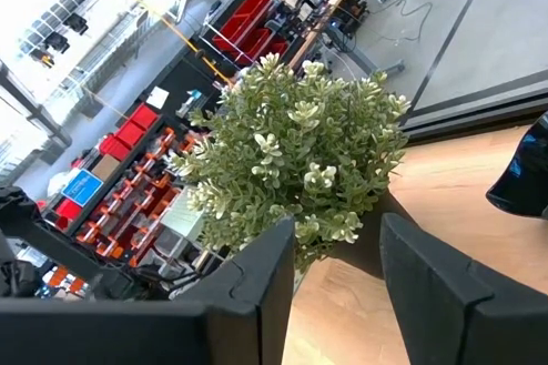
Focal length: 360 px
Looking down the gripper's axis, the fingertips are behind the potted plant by 0.139m.
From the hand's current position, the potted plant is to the left.
